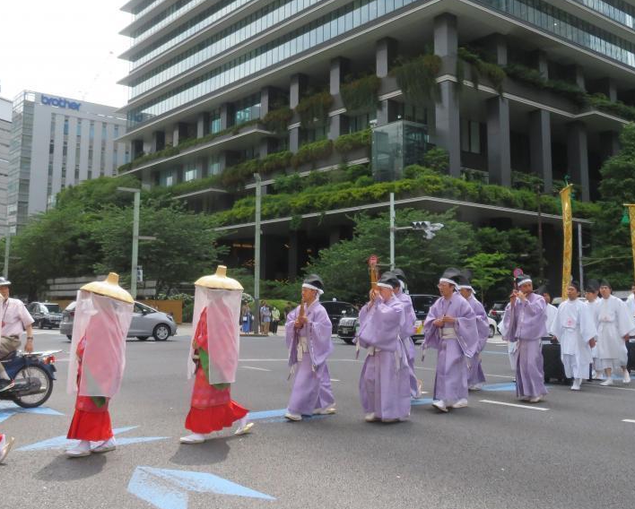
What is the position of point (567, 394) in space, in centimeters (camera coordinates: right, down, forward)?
(430, 241, 1164)

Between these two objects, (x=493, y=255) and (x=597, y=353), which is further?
(x=493, y=255)

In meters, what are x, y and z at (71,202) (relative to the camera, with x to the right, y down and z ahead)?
(-24.21, -5.18, 65.86)

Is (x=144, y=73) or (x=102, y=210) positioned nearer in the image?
(x=102, y=210)

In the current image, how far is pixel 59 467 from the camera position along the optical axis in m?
6.15

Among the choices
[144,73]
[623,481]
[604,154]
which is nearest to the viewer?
[623,481]

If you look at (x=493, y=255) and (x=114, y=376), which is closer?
(x=114, y=376)

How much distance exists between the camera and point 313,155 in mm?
47710

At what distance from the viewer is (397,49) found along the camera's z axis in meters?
46.2

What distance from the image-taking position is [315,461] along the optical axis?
6433 millimetres

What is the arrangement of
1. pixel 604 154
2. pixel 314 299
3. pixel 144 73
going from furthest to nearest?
pixel 144 73
pixel 604 154
pixel 314 299

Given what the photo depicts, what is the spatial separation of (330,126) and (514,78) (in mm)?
13292

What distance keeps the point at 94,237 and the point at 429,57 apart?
24989 millimetres

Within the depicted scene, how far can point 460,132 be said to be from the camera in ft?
153

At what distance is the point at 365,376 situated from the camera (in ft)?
29.3

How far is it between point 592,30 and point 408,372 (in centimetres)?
4806

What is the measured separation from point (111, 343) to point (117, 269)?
38074mm

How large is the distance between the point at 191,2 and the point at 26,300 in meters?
31.9

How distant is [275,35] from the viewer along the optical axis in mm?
52288

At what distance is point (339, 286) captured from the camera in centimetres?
3699

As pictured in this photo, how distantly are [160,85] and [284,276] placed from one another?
26306 mm

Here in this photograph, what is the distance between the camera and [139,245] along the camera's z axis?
41.0 m

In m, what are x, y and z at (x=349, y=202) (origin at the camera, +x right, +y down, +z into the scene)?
(1.96, -3.24, 41.05)
